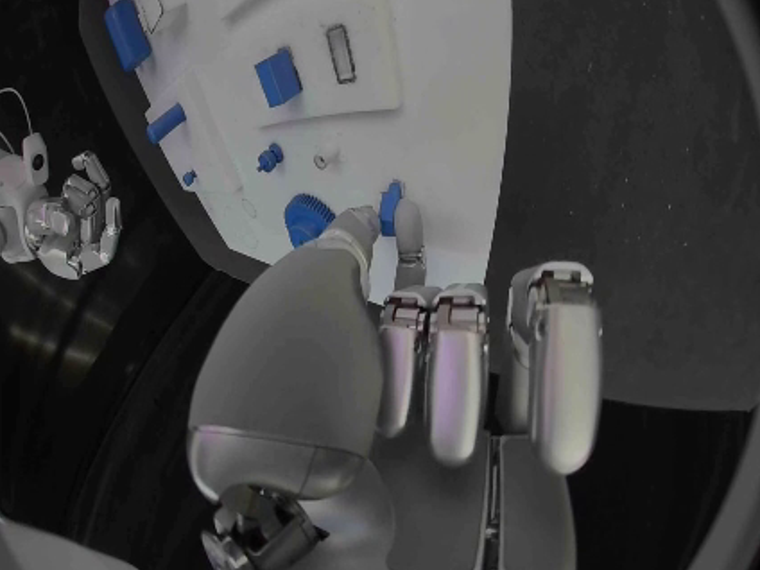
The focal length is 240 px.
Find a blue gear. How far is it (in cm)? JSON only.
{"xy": [307, 217], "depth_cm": 19.1}
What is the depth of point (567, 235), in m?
0.109
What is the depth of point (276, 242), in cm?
27.4
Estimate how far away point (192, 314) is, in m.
0.989
